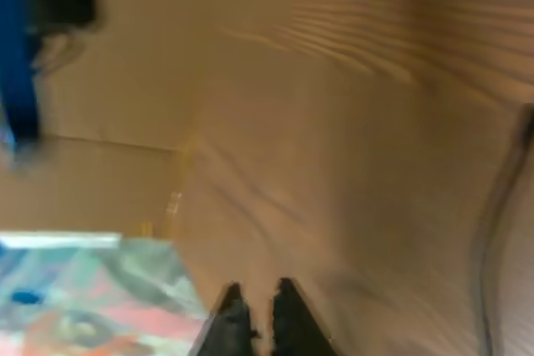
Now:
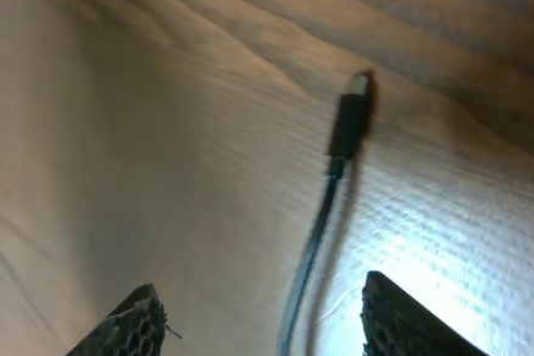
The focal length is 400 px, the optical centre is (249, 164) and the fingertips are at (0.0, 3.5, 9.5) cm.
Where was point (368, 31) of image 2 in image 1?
out of view
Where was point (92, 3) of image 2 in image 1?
[368, 64]
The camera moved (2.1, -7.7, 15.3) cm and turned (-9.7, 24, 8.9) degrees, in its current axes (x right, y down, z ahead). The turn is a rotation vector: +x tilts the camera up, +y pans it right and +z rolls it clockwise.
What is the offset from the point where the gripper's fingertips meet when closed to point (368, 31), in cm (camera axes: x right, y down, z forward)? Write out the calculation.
Match in image 1: out of view, so can't triangulate
Estimated depth: about 13.6 cm
Right of the camera = (x - centre x) * depth / focal length = (368 - 249) * 13.6 / 400 = 4.0 cm
Down from the camera = (y - centre y) * depth / focal length = (31 - 164) * 13.6 / 400 = -4.5 cm
From the fingertips = (right, down, depth) - fingertips = (4.0, -4.5, 13.6) - (0.0, 3.5, 9.5) = (4.0, -8.0, 4.1) cm
If I closed now, would that point be between the fingertips? no
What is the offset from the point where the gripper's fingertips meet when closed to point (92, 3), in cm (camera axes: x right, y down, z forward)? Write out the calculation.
Match in image 1: (368, 64)
Lens distortion: small
With the camera's turn undone = (368, 64) rotated by (9.7, -24, -8.9) degrees = (176, -14)
Shift in x = 176 - 92 = 84 px
Pixels from centre = 176 - 249 = -73 px
Depth = (focal length * move right - pixels from centre * move ahead) / shift = (400 * 2.1 - (-73) * 15.3) / 84 = (840 - (-1116.9)) / 84 = 1956.9 / 84 = 23.3 cm
Right of the camera = (x - centre x) * depth / focal length = (92 - 249) * 23.3 / 400 = -9.1 cm
Down from the camera = (y - centre y) * depth / focal length = (3 - 164) * 23.3 / 400 = -9.4 cm
From the fingertips = (right, down, depth) - fingertips = (-9.1, -9.4, 23.3) - (0.0, 3.5, 9.5) = (-9.1, -12.9, 13.8) cm
If I closed now, would that point be between the fingertips? no
